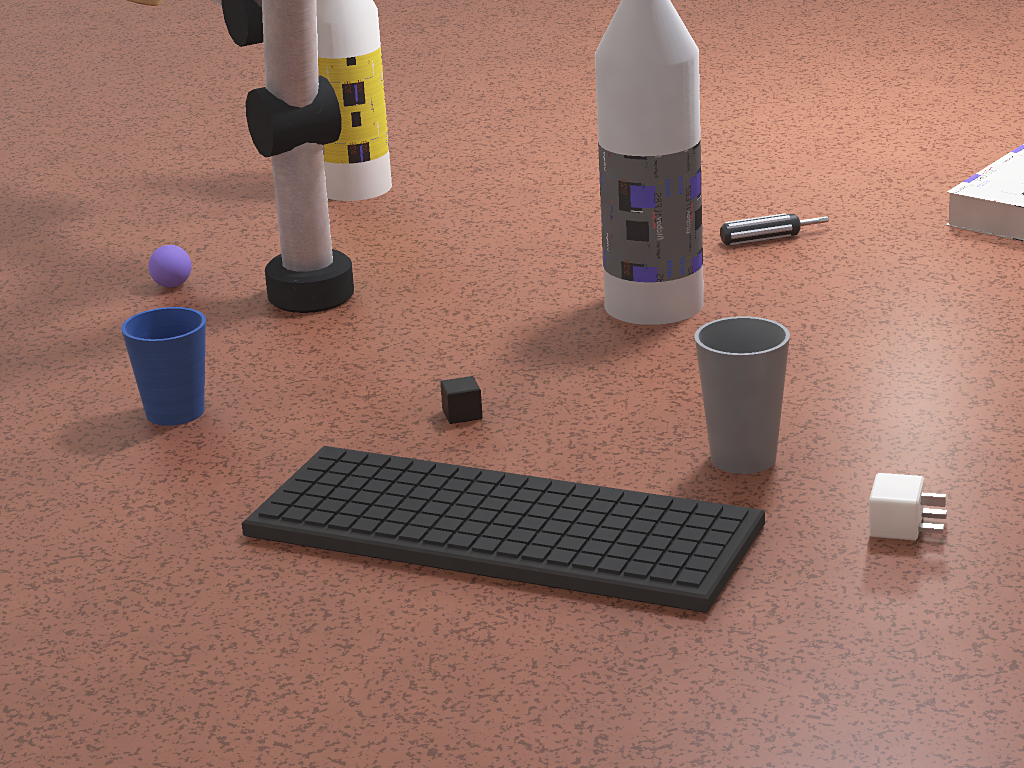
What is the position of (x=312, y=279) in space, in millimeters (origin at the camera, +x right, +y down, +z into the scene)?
(-178, -94, 2008)

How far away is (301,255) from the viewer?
2.014 metres

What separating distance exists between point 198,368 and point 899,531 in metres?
0.587

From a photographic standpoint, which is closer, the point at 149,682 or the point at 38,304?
the point at 149,682

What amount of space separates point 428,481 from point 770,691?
35.9 cm

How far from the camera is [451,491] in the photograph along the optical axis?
165.7 centimetres

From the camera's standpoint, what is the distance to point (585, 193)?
2.265 m

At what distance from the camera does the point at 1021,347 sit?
73.73 inches

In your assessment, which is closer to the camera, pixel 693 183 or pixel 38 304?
pixel 693 183

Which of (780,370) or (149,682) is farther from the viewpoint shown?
(780,370)

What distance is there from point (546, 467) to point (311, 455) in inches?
7.42

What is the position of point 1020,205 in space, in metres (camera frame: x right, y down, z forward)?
(0.470, -0.165, 2.075)

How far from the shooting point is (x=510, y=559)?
1.566 metres

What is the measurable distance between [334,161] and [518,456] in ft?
2.051

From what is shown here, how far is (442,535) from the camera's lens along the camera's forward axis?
62.86 inches

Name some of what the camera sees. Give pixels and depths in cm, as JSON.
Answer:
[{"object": "cube", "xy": [461, 399], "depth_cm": 179.1}, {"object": "screwdriver", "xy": [764, 228], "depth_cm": 210.9}]

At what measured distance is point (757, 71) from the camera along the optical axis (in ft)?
8.540

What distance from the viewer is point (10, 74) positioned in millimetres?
2756
